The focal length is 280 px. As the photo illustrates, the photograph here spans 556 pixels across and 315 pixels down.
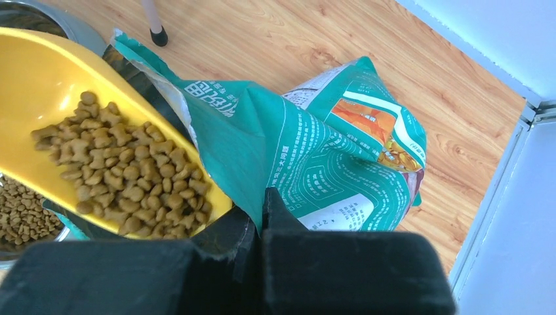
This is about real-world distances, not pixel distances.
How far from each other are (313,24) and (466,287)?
0.541m

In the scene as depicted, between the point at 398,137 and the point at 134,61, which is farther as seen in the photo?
the point at 398,137

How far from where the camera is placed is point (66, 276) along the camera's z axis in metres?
0.031

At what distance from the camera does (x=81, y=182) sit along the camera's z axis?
0.411ft

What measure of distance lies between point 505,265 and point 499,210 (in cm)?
10.2

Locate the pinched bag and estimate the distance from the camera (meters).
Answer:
(315, 151), 0.196 meters

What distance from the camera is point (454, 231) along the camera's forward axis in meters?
0.464

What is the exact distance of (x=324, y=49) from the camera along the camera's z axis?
42.4cm

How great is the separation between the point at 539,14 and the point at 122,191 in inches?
22.20

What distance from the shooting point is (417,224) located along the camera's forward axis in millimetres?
450

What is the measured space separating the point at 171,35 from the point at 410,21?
1.225 ft

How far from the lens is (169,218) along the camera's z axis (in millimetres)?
131

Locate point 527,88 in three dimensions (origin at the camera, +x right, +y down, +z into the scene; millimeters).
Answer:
(472, -126, 521)

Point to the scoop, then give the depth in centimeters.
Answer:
(40, 79), 11.7 centimeters

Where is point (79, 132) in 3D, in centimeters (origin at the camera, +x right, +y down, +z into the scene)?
(-8.9, -1.1, 12.6)

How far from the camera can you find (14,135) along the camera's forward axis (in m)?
0.117

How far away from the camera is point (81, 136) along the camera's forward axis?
126 mm

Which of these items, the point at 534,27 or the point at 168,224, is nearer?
the point at 168,224

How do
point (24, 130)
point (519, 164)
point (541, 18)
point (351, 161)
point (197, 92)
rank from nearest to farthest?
point (24, 130), point (197, 92), point (351, 161), point (541, 18), point (519, 164)
